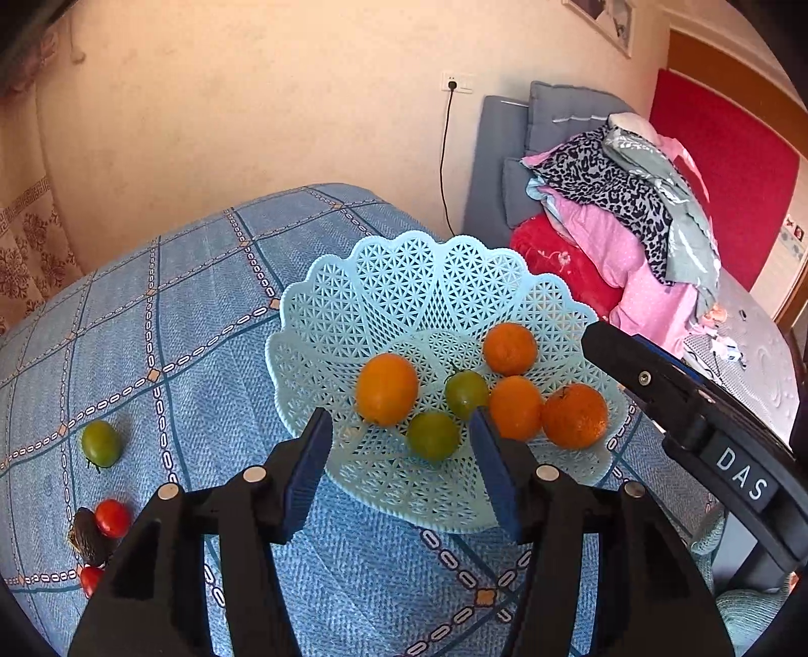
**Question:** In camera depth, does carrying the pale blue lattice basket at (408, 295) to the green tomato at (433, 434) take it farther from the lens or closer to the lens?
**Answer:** Closer

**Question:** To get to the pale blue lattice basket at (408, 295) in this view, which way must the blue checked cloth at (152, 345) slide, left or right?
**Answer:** Right

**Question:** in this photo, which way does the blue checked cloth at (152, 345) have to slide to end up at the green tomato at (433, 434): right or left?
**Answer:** Right

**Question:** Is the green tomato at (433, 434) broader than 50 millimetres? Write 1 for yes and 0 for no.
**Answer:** 0

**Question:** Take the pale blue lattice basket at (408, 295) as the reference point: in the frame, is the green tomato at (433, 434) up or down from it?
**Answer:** Down

